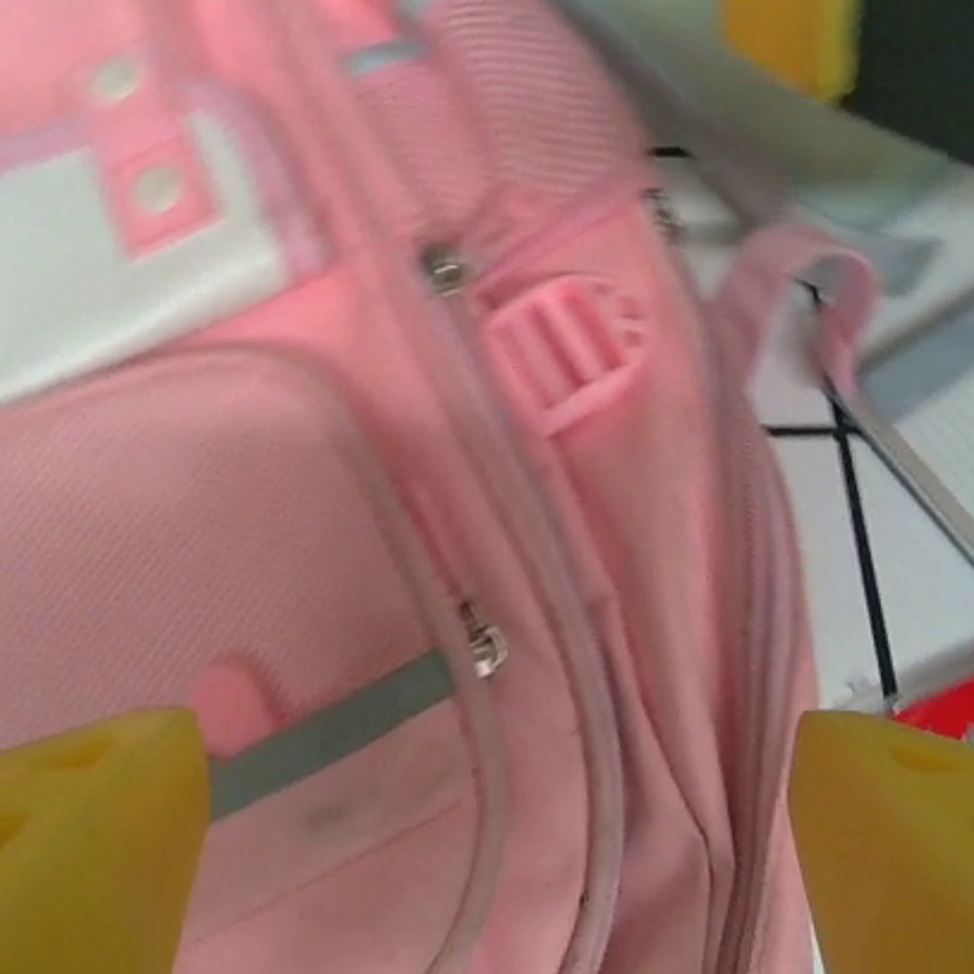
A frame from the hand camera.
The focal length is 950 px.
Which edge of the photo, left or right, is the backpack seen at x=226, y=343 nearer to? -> Left.
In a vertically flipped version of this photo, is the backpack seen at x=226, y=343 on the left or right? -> Left.
